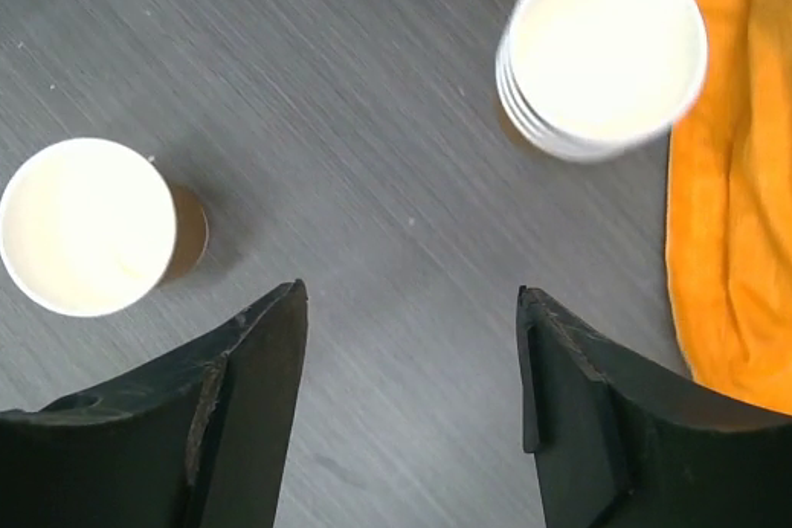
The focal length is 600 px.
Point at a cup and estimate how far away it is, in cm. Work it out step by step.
Position in the image: (96, 229)
Edges: (10, 272), (165, 181)
Size in pixels = √((165 - 10)² + (272 - 181)²) = 180 px
True size ≈ 8.7 cm
Distance from the camera = focal length · true size / size in pixels = 600 · 8.7 / 180 = 29.0 cm
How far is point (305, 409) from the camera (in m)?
0.381
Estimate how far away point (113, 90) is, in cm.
38.6
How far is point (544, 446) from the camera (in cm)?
11.7
